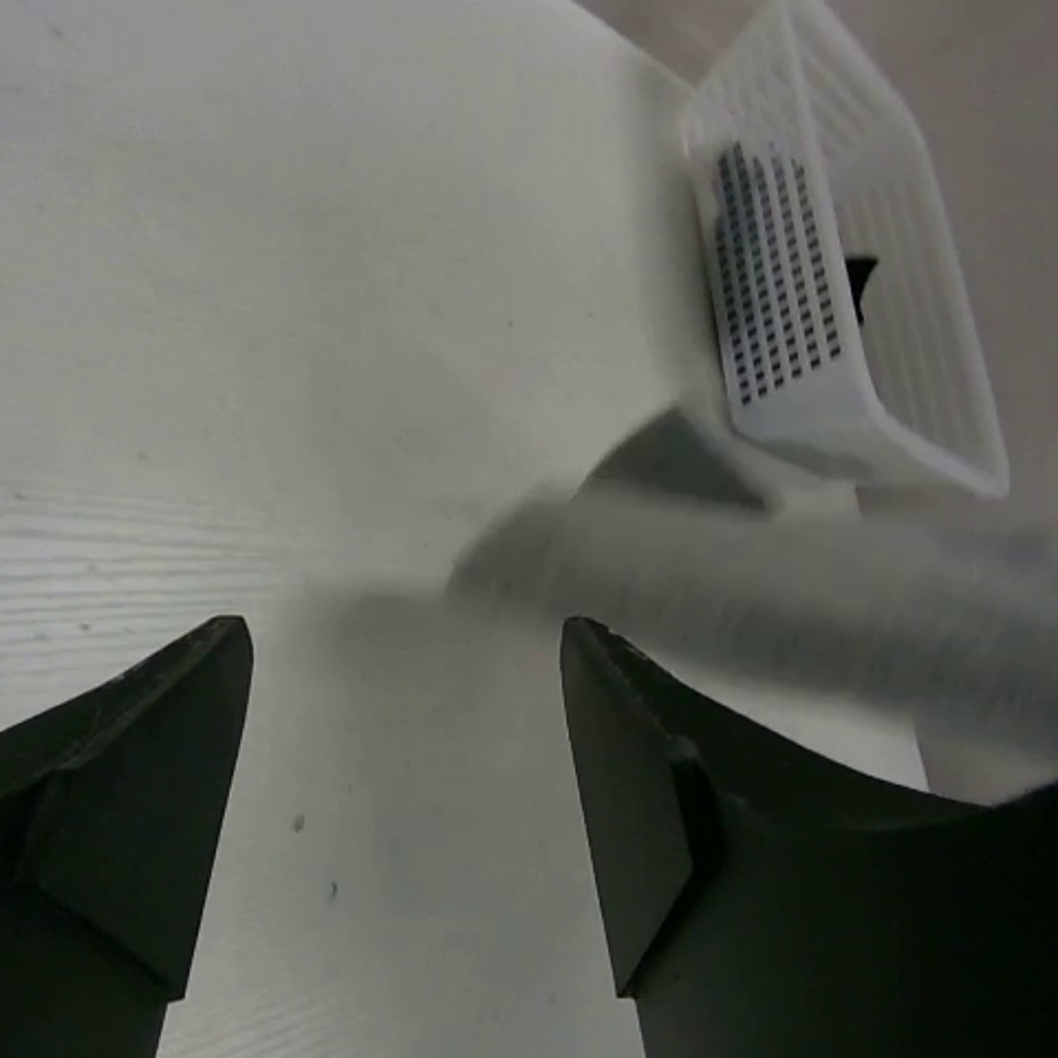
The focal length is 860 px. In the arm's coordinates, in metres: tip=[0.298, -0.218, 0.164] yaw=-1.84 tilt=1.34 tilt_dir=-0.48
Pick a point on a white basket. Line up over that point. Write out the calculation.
White basket: at (873, 402)
Where the gripper would land: (74, 737)
Offset right in the image ~ 0.376 m
Offset up in the image ~ 0.213 m
Image right, in the arm's axes = (cos(yaw), sin(yaw)) = (cos(-1.84), sin(-1.84)) = (-0.266, -0.964)
Image up, in the arm's axes = (-sin(yaw), cos(yaw)) = (0.964, -0.266)
Move = offset right * image right + offset up * image up = 0.376 * (-0.266, -0.964) + 0.213 * (0.964, -0.266) = (0.105, -0.419) m
Goal = tip + move = (0.298, -0.218) + (0.105, -0.419) = (0.403, -0.637) m
Distance to move = sqrt(0.105**2 + (-0.419)**2) = 0.432 m
Lined up before the move (within 0.02 m)? 0.432 >= 0.02, so no
